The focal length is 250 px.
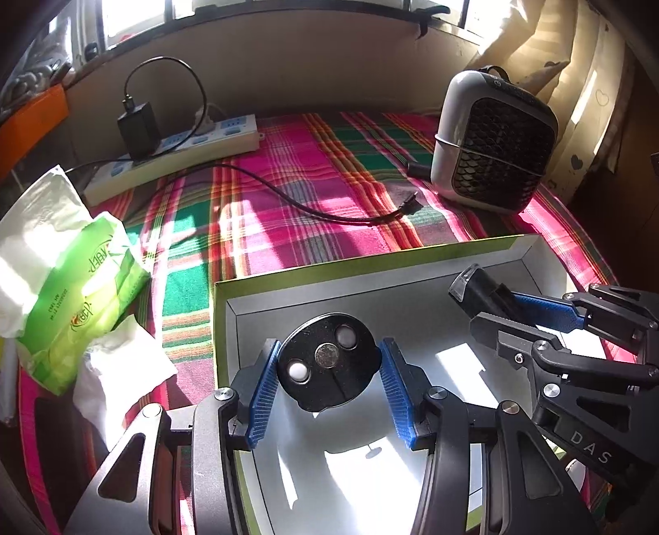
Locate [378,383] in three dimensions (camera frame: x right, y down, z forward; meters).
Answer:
(0.026, 0.055, 0.126)

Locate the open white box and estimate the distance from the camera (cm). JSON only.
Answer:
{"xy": [288, 304], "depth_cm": 14.7}

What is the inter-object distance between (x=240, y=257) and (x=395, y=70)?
45.4 cm

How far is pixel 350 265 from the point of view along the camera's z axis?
134 millimetres

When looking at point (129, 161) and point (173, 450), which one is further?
point (129, 161)

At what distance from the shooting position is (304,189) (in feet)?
0.714

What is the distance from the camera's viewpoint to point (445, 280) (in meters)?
0.164

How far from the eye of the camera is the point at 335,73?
0.335m

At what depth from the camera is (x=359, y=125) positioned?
12.72 inches

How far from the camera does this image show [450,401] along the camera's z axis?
7.0cm

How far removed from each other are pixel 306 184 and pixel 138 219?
17.6 centimetres

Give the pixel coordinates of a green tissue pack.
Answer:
(69, 288)

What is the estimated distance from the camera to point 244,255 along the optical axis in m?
0.171

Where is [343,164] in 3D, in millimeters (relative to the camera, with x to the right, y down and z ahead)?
(15, -123, 249)

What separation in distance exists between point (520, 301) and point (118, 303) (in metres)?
0.255

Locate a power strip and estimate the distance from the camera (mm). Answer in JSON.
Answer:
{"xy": [173, 156], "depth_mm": 228}

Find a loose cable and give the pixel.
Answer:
[329, 217]

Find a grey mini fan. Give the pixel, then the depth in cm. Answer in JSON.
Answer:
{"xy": [494, 139], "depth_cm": 15.2}

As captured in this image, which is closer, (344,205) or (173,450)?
(173,450)

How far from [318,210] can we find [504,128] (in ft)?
0.576

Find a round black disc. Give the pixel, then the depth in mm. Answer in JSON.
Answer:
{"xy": [327, 362], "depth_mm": 105}

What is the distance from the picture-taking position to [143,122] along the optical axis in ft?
0.642

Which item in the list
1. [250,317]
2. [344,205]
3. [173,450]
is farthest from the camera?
[344,205]
